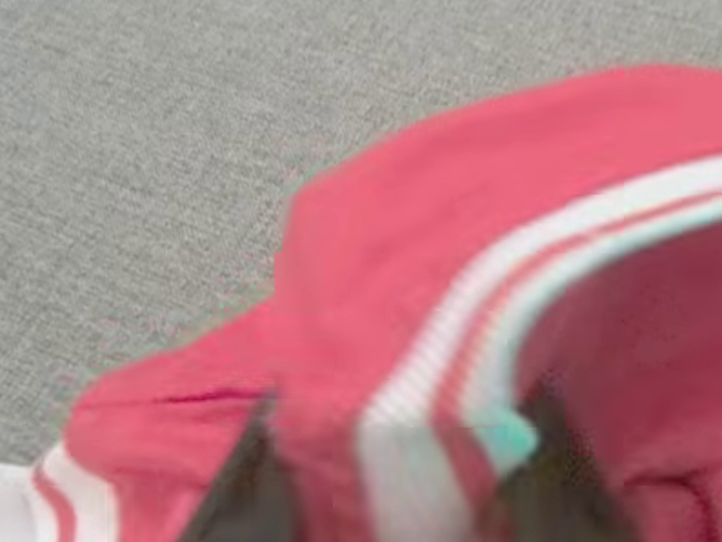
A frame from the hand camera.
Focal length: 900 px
Measured from the camera, point (411, 46) is 20.4 centimeters away.
Measured from the camera, point (200, 251) is 17.5 centimeters away.
Measured from the camera, point (339, 135) is 18.9 centimeters away.
Measured from the camera, point (313, 24) is 21.2 centimeters away.
Measured from the camera, point (240, 71) is 20.4 centimeters away.
Measured from the camera, point (131, 173) is 18.9 centimeters away.
The distance from the camera to point (20, 111) is 20.4 centimeters.
